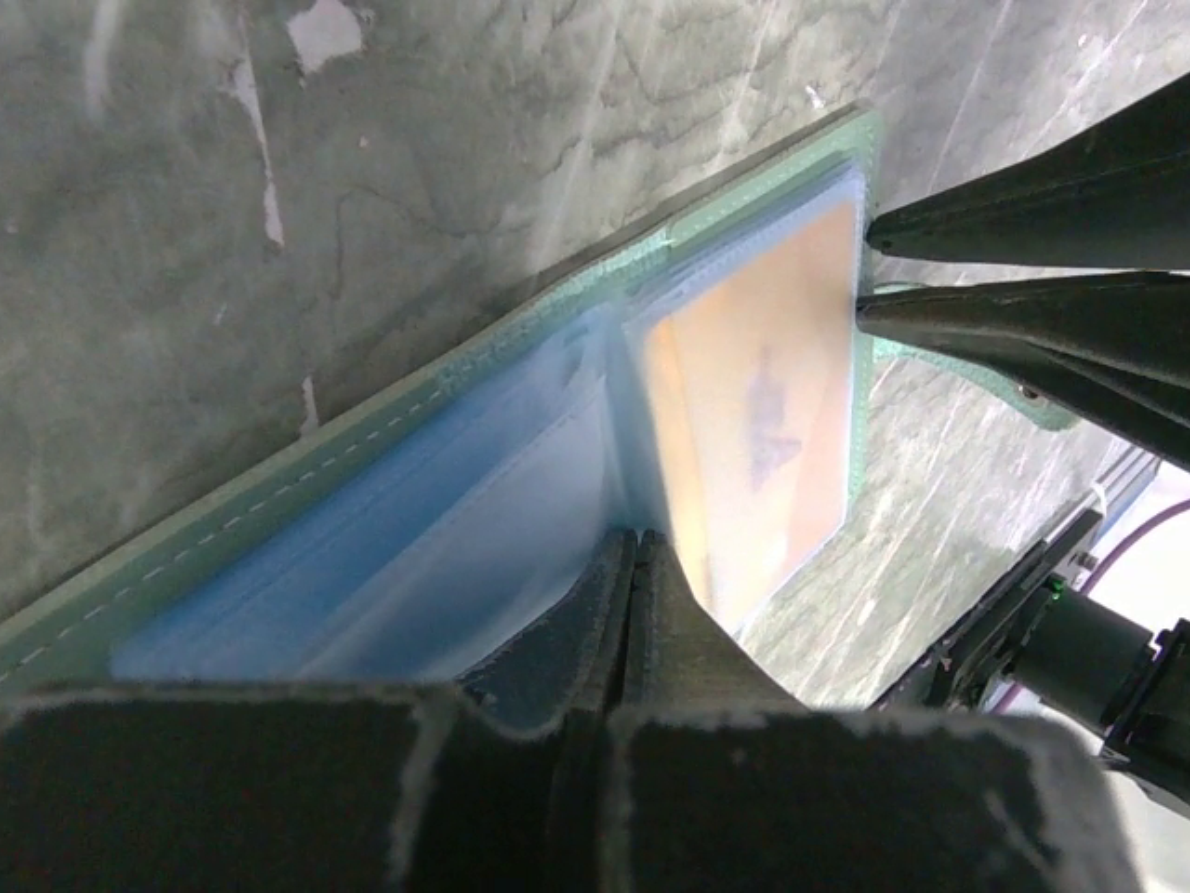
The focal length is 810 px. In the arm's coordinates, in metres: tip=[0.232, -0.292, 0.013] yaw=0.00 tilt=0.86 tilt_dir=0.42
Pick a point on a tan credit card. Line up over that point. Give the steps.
Tan credit card: pixel (746, 354)
Where the gripper would land: (617, 532)
Gap right in the image ≈ 0.029 m
Gap up in the image ≈ 0.029 m
Image right, in the arm's axes = (cos(yaw), sin(yaw)) = (cos(0.00), sin(0.00)) = (1.000, 0.000)
Image up, in the arm's axes = (-sin(yaw), cos(yaw)) = (0.000, 1.000)
Move = gap right × image right + gap up × image up = 0.029 × (1.000, 0.000) + 0.029 × (0.000, 1.000) = (0.029, 0.029) m
Target = tip + move = (0.232, -0.292) + (0.029, 0.029) = (0.261, -0.263) m
Distance to move = √(0.029² + 0.029²) = 0.041 m
Already lined up (within 0.02 m)? 0.041 ≥ 0.02, so no
